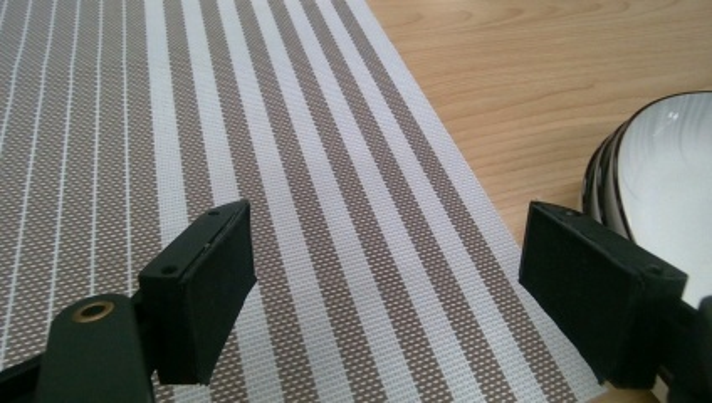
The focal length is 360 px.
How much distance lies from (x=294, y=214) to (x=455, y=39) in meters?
0.185

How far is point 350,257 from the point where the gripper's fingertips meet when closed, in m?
0.044

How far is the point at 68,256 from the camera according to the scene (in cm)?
13.7

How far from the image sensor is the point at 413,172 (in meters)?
0.182

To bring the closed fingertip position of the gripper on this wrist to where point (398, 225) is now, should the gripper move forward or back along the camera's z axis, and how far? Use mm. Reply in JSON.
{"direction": "forward", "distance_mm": 50}

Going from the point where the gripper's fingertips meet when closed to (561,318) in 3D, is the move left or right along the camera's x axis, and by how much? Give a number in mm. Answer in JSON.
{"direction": "right", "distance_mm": 37}

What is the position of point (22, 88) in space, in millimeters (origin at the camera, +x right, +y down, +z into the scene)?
(-165, -56, 180)

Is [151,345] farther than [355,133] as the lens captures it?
No

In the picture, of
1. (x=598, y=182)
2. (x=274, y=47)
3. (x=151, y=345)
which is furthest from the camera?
(x=274, y=47)

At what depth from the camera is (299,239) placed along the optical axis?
0.501ft

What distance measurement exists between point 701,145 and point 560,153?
6.2 centimetres

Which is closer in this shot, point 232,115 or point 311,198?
point 311,198

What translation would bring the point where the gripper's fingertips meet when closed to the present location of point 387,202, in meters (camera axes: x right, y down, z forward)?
(0.004, -0.006, 0.056)

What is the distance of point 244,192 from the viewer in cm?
16.2

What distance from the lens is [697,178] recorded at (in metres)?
0.179

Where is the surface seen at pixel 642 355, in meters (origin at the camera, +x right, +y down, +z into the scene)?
(0.053, 0.028, 0.066)

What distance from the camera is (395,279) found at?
148mm

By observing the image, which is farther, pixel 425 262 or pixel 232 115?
pixel 232 115

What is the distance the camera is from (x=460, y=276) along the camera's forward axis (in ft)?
0.502

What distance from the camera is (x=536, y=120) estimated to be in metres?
0.220

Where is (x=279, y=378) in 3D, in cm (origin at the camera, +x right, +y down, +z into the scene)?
(-2.5, 6.0, 12.3)

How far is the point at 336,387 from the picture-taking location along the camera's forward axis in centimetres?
12.4

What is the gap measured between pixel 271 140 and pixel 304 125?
0.020m

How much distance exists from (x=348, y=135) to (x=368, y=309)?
9.2 cm

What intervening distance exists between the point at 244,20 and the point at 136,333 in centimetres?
23.0

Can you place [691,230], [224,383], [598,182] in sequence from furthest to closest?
1. [691,230]
2. [598,182]
3. [224,383]

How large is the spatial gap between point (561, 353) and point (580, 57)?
0.229 m
